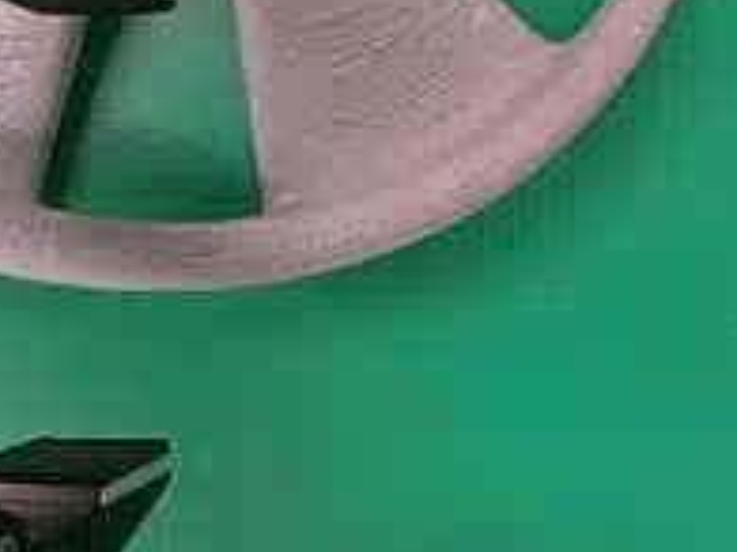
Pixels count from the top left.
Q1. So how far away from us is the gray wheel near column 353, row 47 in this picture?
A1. 219 mm

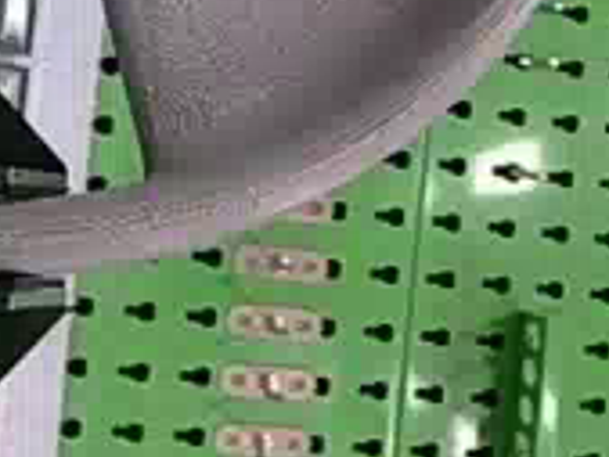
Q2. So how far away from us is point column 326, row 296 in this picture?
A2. 660 mm

